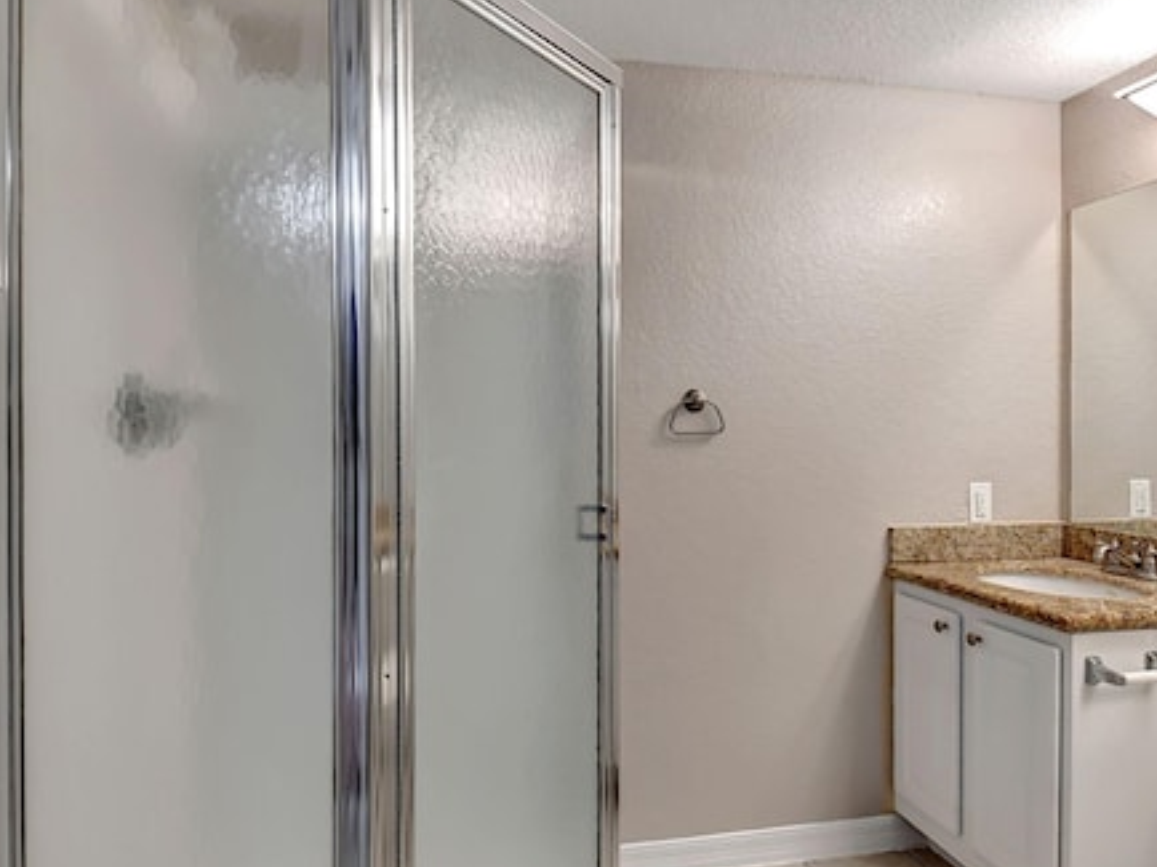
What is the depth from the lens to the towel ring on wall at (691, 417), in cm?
235.7
